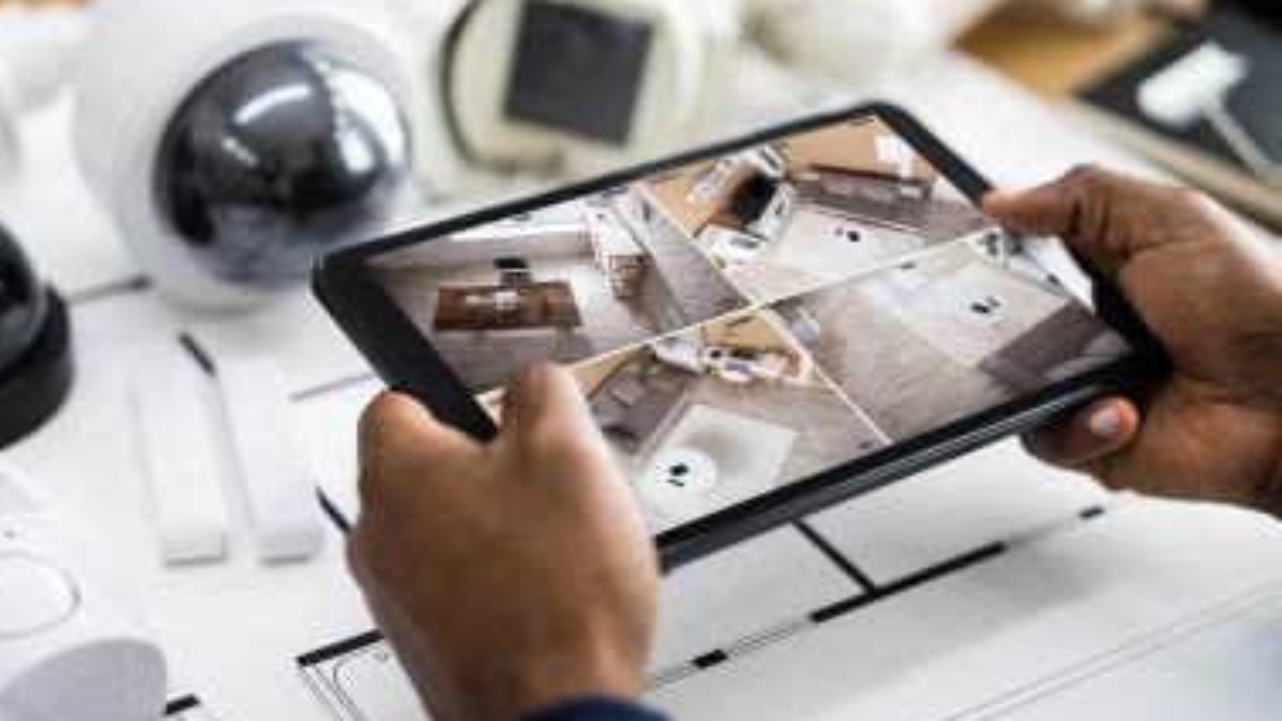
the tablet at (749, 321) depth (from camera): 92.8 centimetres.
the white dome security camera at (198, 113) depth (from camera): 101.3 centimetres.
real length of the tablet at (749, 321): 25.7 centimetres.
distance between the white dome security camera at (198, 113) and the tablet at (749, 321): 21.1 centimetres.
